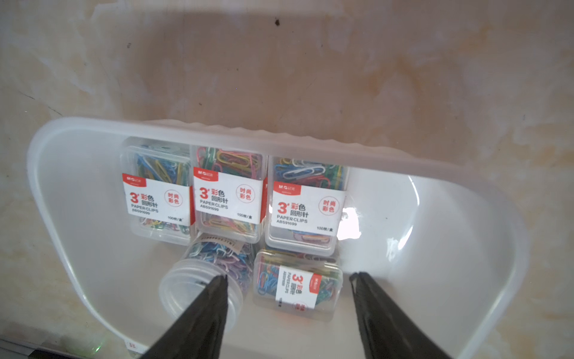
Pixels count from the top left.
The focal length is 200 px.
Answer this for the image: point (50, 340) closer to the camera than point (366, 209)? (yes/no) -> No
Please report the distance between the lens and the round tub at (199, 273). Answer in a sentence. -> The camera is separated from the round tub at (199, 273) by 14 cm.
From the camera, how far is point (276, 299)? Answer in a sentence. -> The camera is separated from point (276, 299) by 17 cm.
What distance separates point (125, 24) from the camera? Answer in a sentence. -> From the viewpoint of this photo, point (125, 24) is 14 cm away.
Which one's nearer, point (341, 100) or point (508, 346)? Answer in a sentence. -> Looking at point (341, 100) and point (508, 346), the camera sits closer to point (341, 100).
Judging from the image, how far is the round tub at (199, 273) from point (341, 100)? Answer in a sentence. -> The direct distance between the round tub at (199, 273) and point (341, 100) works out to 14 cm.
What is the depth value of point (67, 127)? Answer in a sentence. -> Looking through the camera, point (67, 127) is about 10 cm away.
